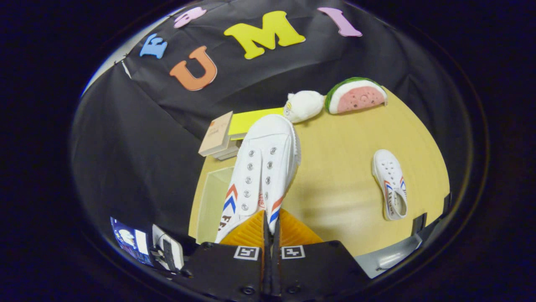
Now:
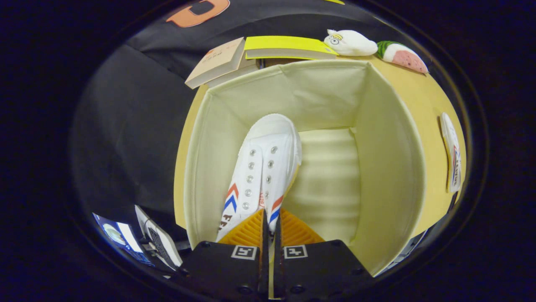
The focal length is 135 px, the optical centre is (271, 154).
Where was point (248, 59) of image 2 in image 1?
[232, 140]
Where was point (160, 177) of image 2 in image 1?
[178, 208]
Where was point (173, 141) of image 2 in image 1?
[191, 184]
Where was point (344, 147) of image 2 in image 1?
hidden
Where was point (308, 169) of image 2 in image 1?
hidden
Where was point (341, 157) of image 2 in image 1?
hidden
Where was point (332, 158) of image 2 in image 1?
hidden
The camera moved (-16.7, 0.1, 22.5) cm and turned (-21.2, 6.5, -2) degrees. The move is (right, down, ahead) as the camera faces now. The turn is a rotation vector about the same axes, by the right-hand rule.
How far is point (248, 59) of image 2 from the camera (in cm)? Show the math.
In image 1: (232, 140)
Lens distortion: too large to triangulate
Depth ≈ 25.9 cm
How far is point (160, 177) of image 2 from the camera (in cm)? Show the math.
In image 1: (178, 208)
Lens distortion: too large to triangulate
Depth ≈ 51.2 cm
